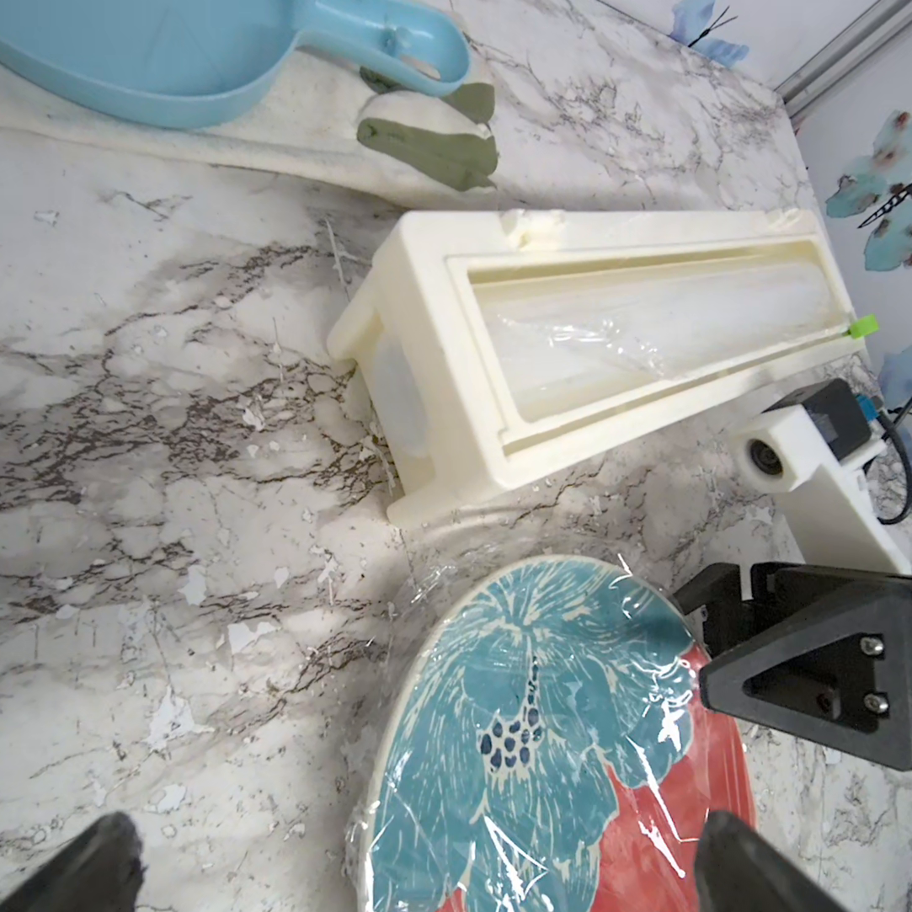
To touch the light blue dustpan @ (178, 65), the robot must shift its gripper 9.3 cm to the left, 13.7 cm up and 21.9 cm forward.
Measured along the approach axis, the fingertips are short of the plastic wrap @ (554, 770) by 11.1 cm.
Relative to the gripper, the plastic wrap @ (554, 770) is on the right.
